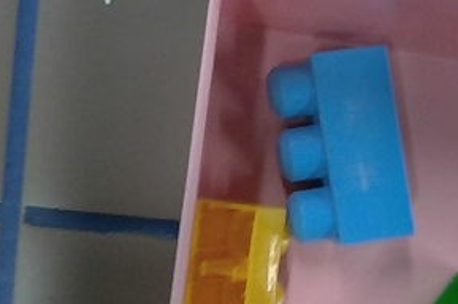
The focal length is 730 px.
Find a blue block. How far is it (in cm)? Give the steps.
Pixel: (349, 151)
Opposite edges: (325, 52), (355, 241)
Apparent size = sqrt((355 - 325)^2 + (241 - 52)^2) = 191 px
Real size: about 9.2 cm
Distance from the camera = focal length * real size / apparent size = 730 * 9.2 / 191 = 35.2 cm
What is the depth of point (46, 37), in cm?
37.3
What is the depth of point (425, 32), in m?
0.35
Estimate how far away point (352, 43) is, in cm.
38.4
